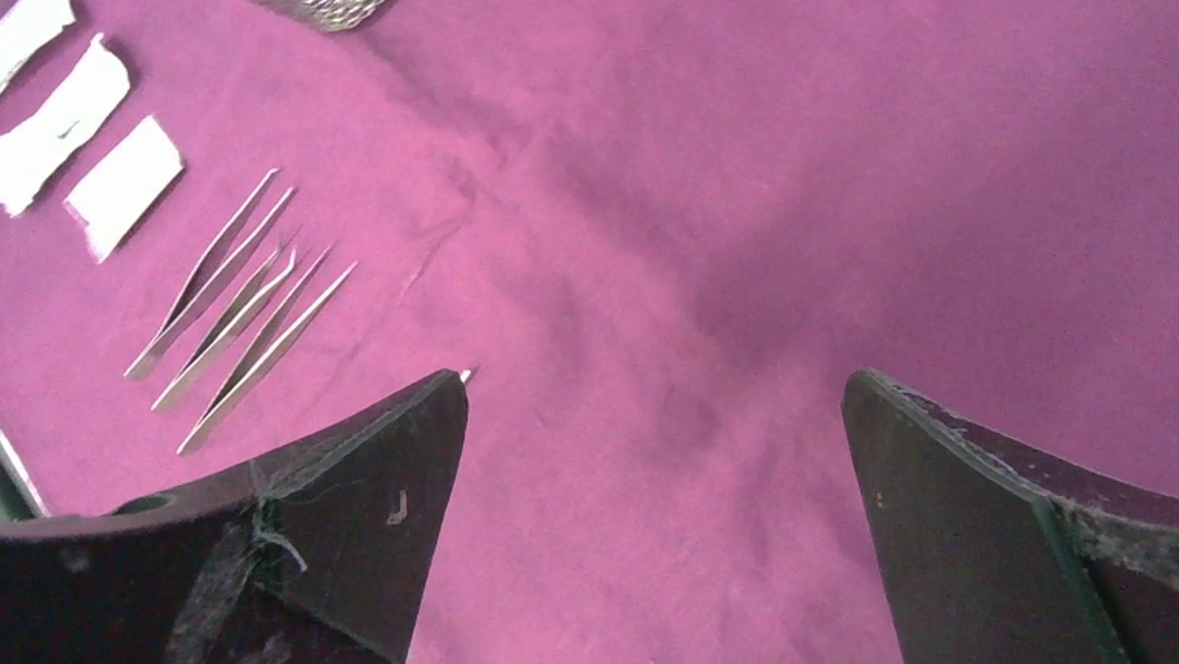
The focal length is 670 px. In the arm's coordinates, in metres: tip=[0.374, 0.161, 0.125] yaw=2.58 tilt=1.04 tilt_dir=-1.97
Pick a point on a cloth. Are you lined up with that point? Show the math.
Cloth: at (707, 164)
Going straight down, the gripper lands at: (739, 389)
Gap right in the picture ~ -0.010 m
Gap up in the picture ~ 0.092 m
Picture right, in the arm's axes = (cos(yaw), sin(yaw)) = (cos(2.58), sin(2.58)) = (-0.846, 0.533)
Picture up, in the arm's axes = (-sin(yaw), cos(yaw)) = (-0.533, -0.846)
Move = gap right * picture right + gap up * picture up = -0.010 * (-0.846, 0.533) + 0.092 * (-0.533, -0.846) = (-0.041, -0.083) m
New position = tip + move = (0.374, 0.161) + (-0.041, -0.083) = (0.333, 0.078) m
Length of the move = sqrt((-0.041)**2 + (-0.083)**2) = 0.093 m
Lined up (within 0.02 m)? 0.093 >= 0.02, so no
